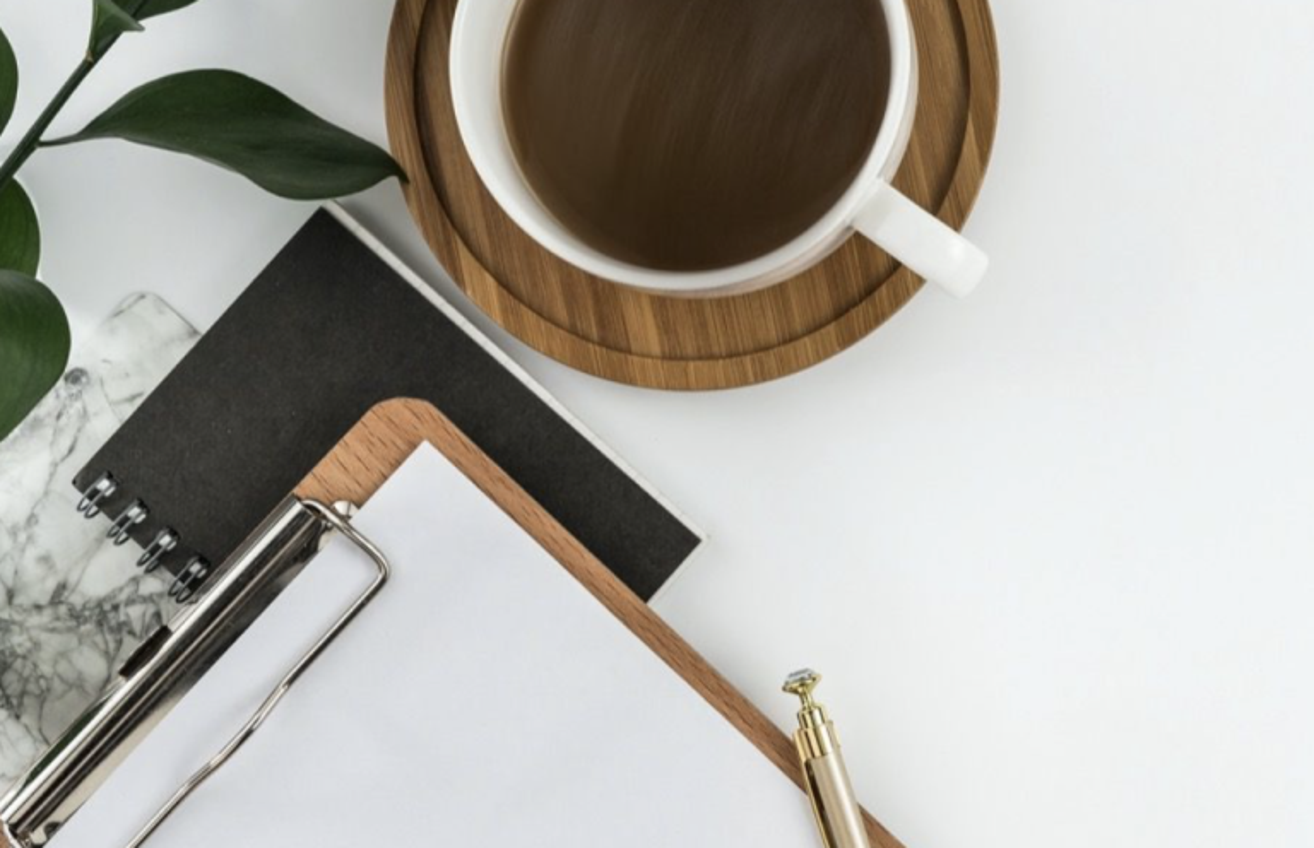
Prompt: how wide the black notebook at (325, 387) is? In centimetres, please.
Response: 10.8

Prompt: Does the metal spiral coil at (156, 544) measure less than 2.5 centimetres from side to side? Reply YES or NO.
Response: YES

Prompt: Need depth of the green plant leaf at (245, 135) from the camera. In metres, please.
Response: 0.539

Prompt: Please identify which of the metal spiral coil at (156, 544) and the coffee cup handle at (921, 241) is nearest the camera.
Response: coffee cup handle

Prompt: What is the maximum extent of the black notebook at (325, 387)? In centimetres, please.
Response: 15.6

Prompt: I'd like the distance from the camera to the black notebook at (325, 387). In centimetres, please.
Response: 58.7

